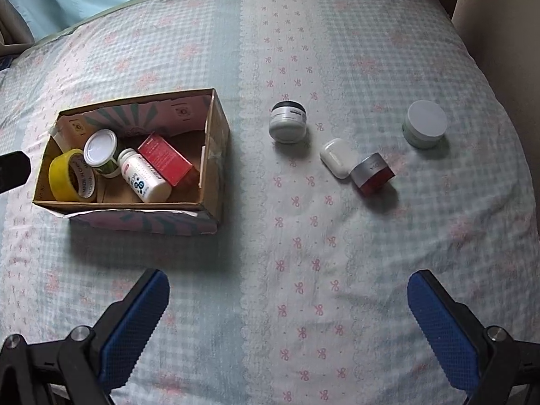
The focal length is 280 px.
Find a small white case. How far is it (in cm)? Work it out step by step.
Pixel: (338, 158)
Edges: (328, 143), (351, 171)
Apparent size = √((351 - 328)² + (171 - 143)²) = 36 px
True size ≈ 5.4 cm
Depth = focal length × true size / apparent size = 280 × 5.4 / 36 = 42.0 cm
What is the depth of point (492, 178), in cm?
38.0
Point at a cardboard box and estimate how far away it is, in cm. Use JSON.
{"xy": [214, 149], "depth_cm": 35.5}
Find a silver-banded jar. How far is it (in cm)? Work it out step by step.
Pixel: (288, 121)
Edges: (288, 100), (288, 144)
Apparent size = 144 - 100 = 44 px
True size ≈ 6.5 cm
Depth = focal length × true size / apparent size = 280 × 6.5 / 44 = 41.4 cm
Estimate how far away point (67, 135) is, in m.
0.393
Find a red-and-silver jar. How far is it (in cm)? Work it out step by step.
Pixel: (374, 174)
Edges: (355, 186), (386, 163)
Apparent size = √((386 - 355)² + (186 - 163)²) = 39 px
True size ≈ 5.3 cm
Depth = focal length × true size / apparent size = 280 × 5.3 / 39 = 38.1 cm
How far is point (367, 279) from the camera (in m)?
0.350
